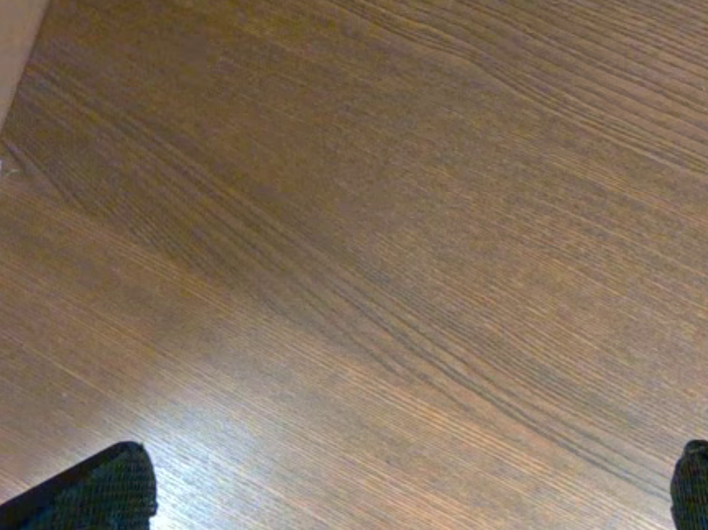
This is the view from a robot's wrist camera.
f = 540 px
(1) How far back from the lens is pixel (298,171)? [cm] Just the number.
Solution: 32.5
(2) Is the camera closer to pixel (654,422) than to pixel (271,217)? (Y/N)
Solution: Y
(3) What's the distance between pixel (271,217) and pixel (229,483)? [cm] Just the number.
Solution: 16.8
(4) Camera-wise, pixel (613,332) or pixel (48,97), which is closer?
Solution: pixel (613,332)
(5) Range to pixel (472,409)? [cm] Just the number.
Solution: 29.8
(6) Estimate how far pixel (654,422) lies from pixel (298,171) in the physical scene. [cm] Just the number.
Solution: 24.7
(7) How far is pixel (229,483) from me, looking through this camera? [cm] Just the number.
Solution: 34.1
